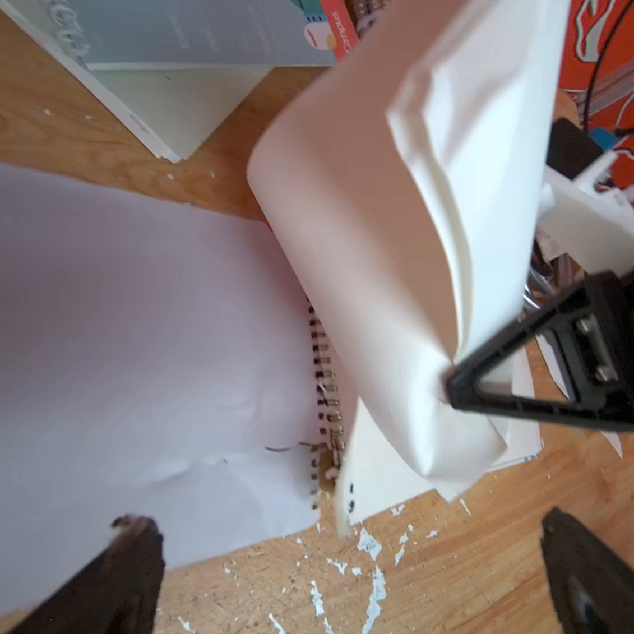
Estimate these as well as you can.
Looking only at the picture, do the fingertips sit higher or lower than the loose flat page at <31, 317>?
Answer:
lower
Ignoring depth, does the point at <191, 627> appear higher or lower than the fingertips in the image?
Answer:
lower
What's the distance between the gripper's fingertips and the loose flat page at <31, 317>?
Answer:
17.9 centimetres
